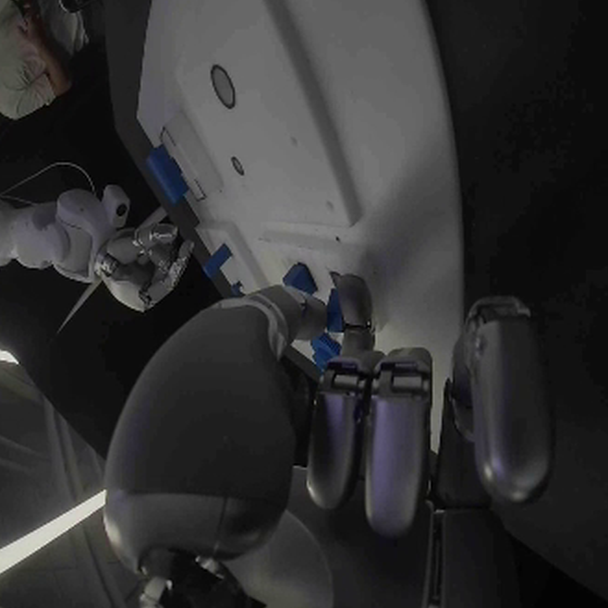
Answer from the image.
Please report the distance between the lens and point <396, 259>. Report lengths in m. Approximately 0.129 m.
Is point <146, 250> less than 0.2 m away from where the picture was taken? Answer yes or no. no
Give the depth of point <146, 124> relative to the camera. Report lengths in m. That's 0.290 m.
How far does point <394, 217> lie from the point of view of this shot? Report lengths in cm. It's roughly 11.3 cm from the lens.
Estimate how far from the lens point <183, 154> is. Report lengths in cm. 20.5 cm or so.
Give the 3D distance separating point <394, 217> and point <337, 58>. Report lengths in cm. My estimate is 6.2 cm.
